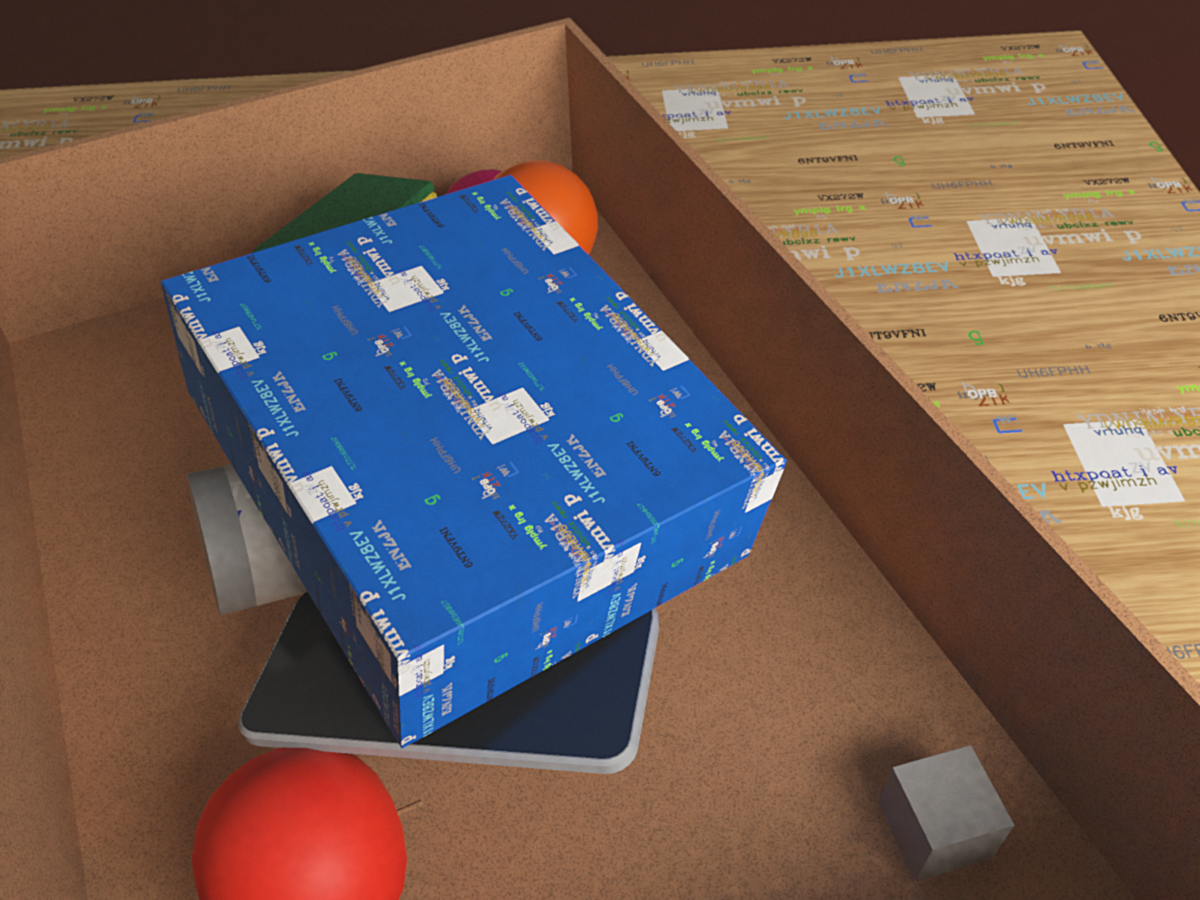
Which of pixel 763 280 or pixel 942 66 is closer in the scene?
pixel 763 280

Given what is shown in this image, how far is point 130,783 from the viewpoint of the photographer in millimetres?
476

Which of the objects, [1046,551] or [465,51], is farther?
[465,51]

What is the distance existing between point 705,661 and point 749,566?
60 millimetres

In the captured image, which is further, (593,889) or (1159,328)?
(1159,328)

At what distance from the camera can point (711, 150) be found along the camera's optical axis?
0.80 metres

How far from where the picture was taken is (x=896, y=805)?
1.448ft

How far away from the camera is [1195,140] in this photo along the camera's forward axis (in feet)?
7.14

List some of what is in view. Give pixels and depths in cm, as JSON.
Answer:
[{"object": "box", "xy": [466, 442], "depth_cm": 38.8}]

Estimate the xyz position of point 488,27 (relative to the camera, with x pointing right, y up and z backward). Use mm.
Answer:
(-267, 1013, -2563)

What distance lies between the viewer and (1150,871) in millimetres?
418

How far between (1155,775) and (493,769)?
0.27 m

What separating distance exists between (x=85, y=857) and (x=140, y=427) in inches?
10.00

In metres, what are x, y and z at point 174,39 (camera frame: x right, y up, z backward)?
(-1.020, 0.984, -2.562)

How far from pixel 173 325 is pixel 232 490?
7.2 cm

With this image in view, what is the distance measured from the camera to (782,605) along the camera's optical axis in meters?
0.53

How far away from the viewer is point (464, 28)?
8.407 feet

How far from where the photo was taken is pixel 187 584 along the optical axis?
54.7 centimetres
